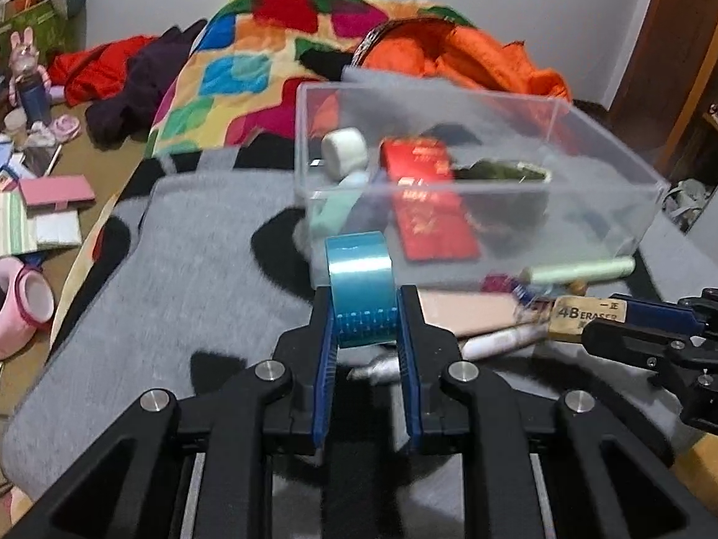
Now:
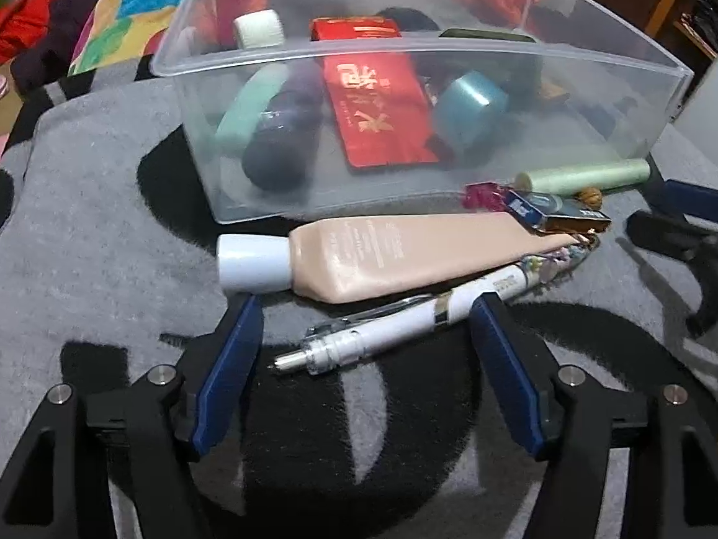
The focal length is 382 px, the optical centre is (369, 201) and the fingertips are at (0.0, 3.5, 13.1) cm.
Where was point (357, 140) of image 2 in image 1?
[412, 239]
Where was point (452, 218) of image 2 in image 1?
[473, 297]
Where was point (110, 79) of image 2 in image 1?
[215, 161]
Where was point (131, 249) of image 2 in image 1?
[249, 295]
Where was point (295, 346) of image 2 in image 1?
[364, 366]
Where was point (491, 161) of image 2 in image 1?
[507, 257]
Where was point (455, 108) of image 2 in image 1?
[484, 220]
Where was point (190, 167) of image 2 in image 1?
[291, 244]
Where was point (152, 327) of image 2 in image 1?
[265, 347]
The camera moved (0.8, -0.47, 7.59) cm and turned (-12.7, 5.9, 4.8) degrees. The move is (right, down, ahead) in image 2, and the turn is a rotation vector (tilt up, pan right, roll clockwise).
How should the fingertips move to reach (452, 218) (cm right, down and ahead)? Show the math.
Match in image 1: (473, 297)
Lens distortion: too large to triangulate
Depth ≈ 14.8 cm
Right of the camera = (x - centre x) × depth / focal length = (452 - 369) × 14.8 / 382 = 3.2 cm
Down from the camera = (y - centre y) × depth / focal length = (218 - 201) × 14.8 / 382 = 0.7 cm
From the fingertips = (right, down, depth) - fingertips = (3.2, 0.7, 14.8) - (0.0, 3.5, 13.1) = (3.2, -2.8, 1.7) cm
Between the fingers? no
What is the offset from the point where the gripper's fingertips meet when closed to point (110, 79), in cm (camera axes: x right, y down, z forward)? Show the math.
Match in image 1: (215, 161)
Lens distortion: too large to triangulate
Depth ≈ 21.6 cm
Right of the camera ≈ -18.5 cm
Down from the camera ≈ -8.7 cm
From the fingertips = (right, down, depth) - fingertips = (-18.5, -8.7, 21.6) - (0.0, 3.5, 13.1) = (-18.5, -12.2, 8.5) cm
Between the fingers? no
